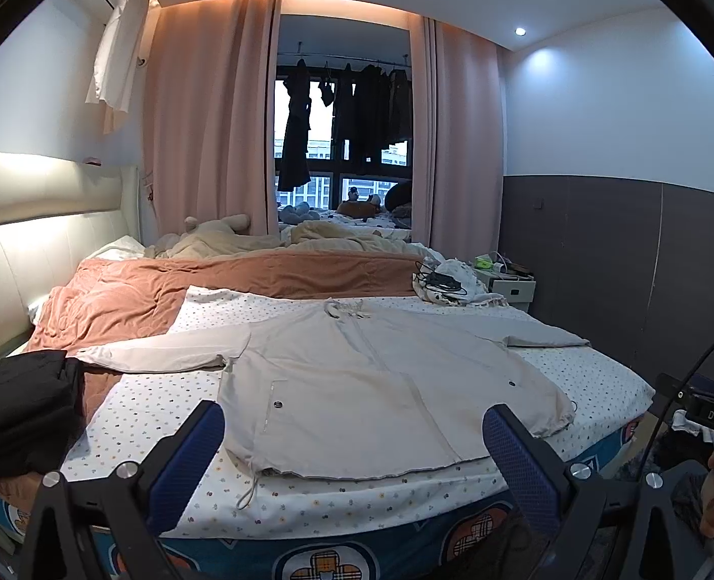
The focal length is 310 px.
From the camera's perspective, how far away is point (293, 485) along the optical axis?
32.1 cm

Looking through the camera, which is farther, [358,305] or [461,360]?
[358,305]

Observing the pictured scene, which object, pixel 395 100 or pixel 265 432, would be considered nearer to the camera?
pixel 265 432

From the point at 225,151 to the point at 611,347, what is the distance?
252.6 cm

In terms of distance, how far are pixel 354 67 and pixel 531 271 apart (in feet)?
7.092

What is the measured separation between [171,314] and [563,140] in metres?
2.330

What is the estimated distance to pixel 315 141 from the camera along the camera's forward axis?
246.8cm

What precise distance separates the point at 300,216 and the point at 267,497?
2080 millimetres

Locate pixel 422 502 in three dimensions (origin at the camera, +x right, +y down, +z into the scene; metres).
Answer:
(0.087, 0.268, 0.326)

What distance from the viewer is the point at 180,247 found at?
4.150 feet

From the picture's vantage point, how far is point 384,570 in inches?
14.03

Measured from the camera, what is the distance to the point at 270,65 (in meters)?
1.520

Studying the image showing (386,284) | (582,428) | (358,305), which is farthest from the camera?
(386,284)

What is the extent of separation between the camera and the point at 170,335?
76.5 centimetres

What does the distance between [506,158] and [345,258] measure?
5.947 feet

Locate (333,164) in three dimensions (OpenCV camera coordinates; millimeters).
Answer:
(-205, -1148, 2702)

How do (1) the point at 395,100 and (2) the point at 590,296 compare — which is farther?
(1) the point at 395,100

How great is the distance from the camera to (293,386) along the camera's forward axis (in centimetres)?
54.6

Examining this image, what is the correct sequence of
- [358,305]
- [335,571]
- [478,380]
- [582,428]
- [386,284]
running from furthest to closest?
1. [386,284]
2. [358,305]
3. [478,380]
4. [582,428]
5. [335,571]

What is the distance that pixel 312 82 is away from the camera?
217.3 cm

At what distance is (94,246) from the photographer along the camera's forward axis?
1.105 m

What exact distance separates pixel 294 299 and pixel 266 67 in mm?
1497

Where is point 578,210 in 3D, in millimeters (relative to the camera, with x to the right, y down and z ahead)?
(1354, -515, 1529)
